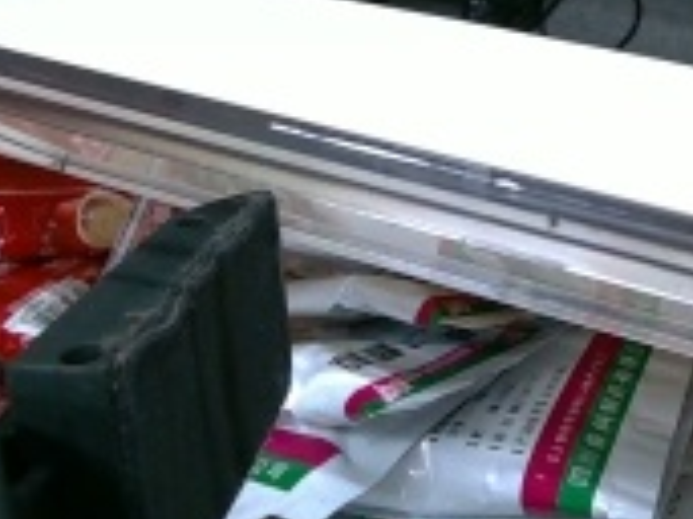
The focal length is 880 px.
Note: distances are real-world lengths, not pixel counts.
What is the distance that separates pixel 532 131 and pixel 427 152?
2.1 centimetres

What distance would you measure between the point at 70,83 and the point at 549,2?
1.68 m

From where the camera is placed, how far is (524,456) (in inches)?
6.22

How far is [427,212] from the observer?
15.4cm

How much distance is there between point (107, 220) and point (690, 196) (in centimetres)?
14.7

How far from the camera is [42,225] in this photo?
0.770 feet

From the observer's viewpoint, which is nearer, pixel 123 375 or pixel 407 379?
pixel 123 375

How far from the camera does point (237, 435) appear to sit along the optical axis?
0.288ft

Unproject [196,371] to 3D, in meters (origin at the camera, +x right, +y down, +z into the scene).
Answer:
(-0.012, 0.009, 0.080)

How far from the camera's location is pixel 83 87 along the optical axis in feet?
0.61

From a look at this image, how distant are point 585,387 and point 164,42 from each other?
0.405ft

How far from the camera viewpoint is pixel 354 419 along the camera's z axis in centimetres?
15.9

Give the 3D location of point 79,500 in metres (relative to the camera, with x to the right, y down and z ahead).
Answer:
(-0.019, 0.018, 0.071)

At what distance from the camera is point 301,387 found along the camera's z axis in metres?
0.17

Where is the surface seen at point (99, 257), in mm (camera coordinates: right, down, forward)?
(-60, -1, 237)

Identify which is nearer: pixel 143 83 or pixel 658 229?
pixel 658 229

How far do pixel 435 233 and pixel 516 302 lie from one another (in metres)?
0.02

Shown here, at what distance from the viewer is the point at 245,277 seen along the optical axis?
90 mm

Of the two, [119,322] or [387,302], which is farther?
[387,302]

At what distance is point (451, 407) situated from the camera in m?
0.17

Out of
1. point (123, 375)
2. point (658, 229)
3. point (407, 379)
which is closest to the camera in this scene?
point (123, 375)

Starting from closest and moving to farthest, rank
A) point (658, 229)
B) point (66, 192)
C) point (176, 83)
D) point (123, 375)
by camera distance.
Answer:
point (123, 375), point (658, 229), point (176, 83), point (66, 192)
